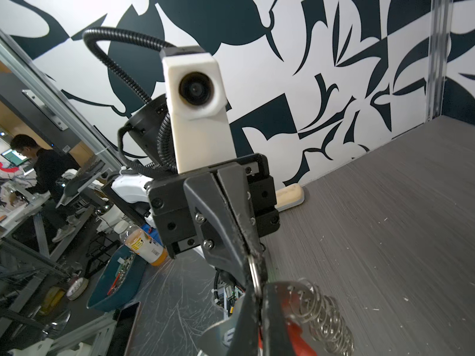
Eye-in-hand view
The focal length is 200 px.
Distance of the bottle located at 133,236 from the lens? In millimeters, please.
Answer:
Roughly 676 millimeters
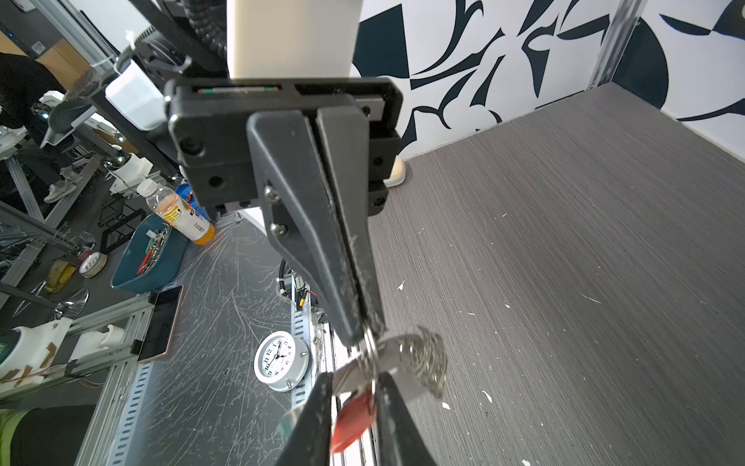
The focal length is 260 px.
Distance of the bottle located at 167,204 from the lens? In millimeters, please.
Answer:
Roughly 640 millimeters
